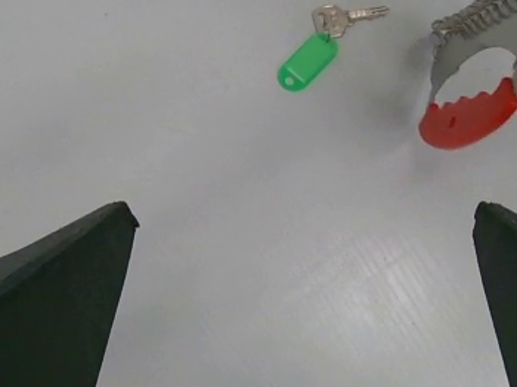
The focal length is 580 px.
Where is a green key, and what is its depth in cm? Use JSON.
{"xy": [315, 55], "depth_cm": 39.0}
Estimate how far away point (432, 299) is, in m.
0.348
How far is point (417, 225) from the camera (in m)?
0.362
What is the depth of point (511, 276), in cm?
12.3
